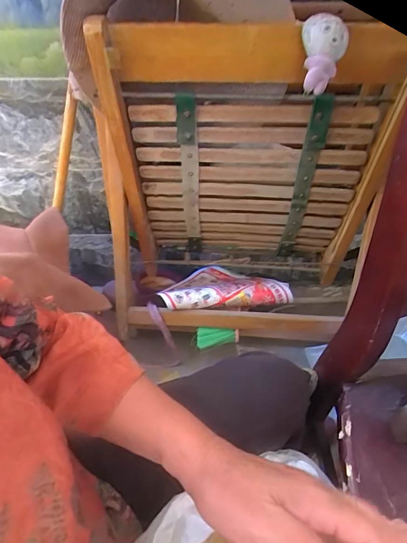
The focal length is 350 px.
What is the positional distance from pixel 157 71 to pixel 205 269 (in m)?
0.56

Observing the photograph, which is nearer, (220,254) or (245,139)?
(245,139)

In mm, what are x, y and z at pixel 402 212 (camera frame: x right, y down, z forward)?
(161, -48, 287)

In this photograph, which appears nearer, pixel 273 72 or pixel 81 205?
pixel 273 72

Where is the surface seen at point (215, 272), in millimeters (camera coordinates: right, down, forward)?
(35, 3, 1011)

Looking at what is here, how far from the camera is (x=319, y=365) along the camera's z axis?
506mm

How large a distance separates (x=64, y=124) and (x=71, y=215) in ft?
0.83

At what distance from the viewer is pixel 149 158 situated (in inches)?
26.24

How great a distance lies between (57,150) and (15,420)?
2.425 ft

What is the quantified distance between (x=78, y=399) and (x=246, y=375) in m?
0.19

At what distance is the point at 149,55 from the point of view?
1.682ft

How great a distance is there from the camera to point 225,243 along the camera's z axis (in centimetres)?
85.9

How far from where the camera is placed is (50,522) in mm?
177

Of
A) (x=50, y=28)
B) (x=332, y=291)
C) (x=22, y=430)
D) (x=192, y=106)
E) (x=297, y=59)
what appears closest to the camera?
(x=22, y=430)

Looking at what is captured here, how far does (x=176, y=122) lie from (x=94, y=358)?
0.45 m

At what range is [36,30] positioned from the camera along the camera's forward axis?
64.9 cm

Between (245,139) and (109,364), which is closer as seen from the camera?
(109,364)

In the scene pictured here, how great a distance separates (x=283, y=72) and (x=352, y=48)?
102mm

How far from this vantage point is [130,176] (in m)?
0.66

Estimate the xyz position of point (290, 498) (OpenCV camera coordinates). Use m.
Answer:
(0.054, 0.140, 0.218)

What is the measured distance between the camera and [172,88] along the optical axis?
554 mm

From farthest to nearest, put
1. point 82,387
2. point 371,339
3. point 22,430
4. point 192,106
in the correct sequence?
1. point 192,106
2. point 371,339
3. point 82,387
4. point 22,430

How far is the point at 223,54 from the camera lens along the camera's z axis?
0.54 metres
